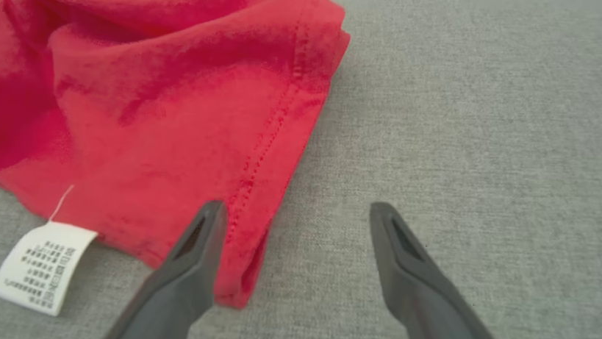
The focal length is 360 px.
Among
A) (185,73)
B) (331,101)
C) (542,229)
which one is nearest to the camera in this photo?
(542,229)

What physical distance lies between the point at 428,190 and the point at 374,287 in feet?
0.151

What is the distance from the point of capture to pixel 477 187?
0.144m

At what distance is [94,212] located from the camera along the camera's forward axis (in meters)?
0.128

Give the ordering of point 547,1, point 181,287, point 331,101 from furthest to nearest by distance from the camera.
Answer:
point 547,1
point 331,101
point 181,287

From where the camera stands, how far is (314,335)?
11.2 cm

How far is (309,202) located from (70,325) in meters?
0.096

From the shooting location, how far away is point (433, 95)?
18.1cm

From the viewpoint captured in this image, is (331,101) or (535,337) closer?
(535,337)

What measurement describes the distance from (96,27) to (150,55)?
0.046 meters

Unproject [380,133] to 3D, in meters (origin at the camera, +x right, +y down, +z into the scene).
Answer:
(0.036, -0.016, 0.166)

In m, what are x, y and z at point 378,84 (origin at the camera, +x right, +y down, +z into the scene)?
(0.040, -0.044, 0.190)

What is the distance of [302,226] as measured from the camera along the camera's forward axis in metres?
0.137

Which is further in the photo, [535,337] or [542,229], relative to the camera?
[542,229]

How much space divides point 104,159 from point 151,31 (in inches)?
2.55

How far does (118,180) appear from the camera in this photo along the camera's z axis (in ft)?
0.441

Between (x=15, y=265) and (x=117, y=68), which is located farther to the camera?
(x=117, y=68)

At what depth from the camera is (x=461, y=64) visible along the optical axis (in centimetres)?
19.9

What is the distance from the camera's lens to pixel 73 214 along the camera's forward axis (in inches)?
5.11

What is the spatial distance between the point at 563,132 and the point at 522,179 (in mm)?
37

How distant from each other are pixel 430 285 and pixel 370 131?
0.320 feet

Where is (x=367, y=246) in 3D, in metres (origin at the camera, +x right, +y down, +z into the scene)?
(0.024, 0.028, 0.130)

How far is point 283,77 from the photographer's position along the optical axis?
147 millimetres
